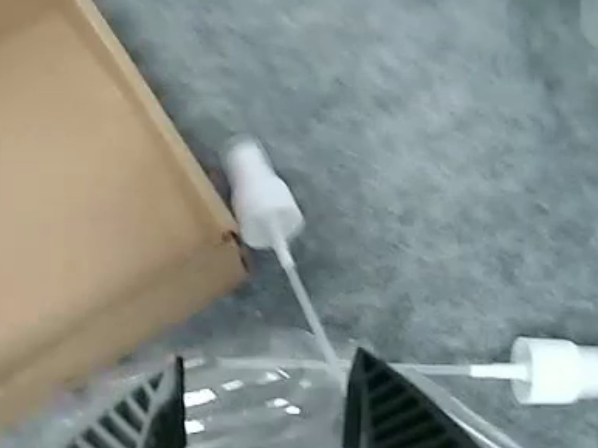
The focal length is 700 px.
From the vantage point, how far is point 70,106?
1.049ft

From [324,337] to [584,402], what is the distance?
0.10m

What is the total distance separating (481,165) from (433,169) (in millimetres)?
19

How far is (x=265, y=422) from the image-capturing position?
0.26 meters

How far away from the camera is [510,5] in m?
0.32

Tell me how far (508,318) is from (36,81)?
0.23 m

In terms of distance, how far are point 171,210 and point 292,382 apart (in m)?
0.09

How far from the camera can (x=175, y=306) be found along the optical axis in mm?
262

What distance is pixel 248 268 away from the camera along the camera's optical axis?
0.28 meters

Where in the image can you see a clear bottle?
(254, 420)

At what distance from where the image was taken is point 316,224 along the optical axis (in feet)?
0.95

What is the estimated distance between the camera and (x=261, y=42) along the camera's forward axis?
1.055 ft

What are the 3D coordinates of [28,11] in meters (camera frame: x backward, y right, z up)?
(-0.328, -0.126, 0.098)

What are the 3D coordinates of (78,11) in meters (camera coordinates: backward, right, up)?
(-0.296, -0.092, 0.089)

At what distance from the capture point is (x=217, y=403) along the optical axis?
26.4 centimetres
